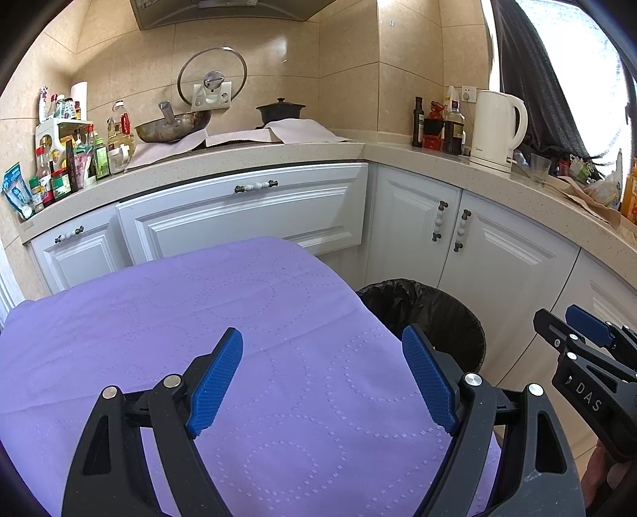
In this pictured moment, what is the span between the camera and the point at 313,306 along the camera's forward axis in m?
0.314

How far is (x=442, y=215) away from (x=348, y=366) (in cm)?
52.4

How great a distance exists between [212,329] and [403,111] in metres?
1.029

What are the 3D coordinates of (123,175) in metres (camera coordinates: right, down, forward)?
(-0.505, -0.234, 0.436)

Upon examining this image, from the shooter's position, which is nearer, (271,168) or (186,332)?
(186,332)

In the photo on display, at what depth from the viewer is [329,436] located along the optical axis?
0.171m

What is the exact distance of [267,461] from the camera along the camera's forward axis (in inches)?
5.80

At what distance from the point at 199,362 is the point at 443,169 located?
63.4 cm

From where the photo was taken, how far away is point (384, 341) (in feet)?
0.850

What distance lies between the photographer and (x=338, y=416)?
187 mm

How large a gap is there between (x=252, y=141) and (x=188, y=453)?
77.0 cm

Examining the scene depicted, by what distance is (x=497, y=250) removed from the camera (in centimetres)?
47.6

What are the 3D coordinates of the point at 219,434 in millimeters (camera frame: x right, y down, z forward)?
(-90, 147, 163)

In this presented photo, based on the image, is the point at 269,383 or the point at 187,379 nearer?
the point at 187,379

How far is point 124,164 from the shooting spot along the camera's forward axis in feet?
1.698

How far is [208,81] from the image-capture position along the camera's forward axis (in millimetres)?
718

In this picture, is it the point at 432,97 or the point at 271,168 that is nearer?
the point at 271,168

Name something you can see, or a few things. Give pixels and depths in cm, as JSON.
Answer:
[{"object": "purple tablecloth", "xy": [198, 318], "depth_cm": 28.7}]
